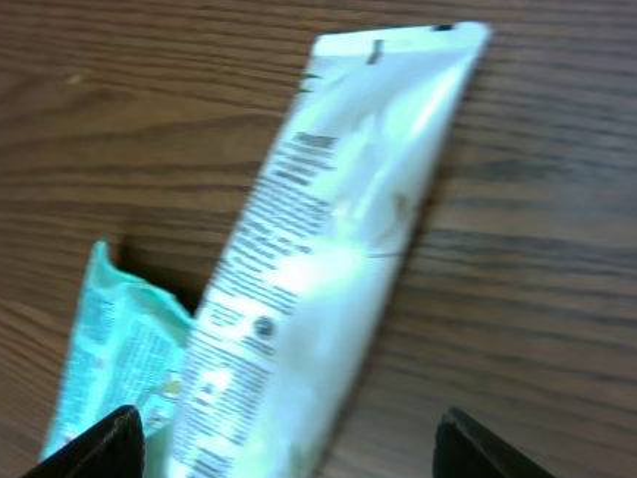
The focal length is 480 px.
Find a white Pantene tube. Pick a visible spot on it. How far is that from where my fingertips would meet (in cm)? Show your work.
Where the fingertips would meet: at (285, 433), depth ≈ 9.5 cm
White Pantene tube: at (298, 288), depth ≈ 14.9 cm
Ahead = object depth − fingertip depth = 14.9 − 9.5 = 5.4 cm
Right of the fingertips ≈ 0.4 cm
Down from the fingertips ≈ -2.6 cm
Straight-line distance = √(ahead² + right² + down²) = √(5.4² + 0.4² + (-2.6)²) = 6.0 cm
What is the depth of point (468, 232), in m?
0.166
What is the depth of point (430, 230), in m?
0.171
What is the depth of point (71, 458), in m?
0.071
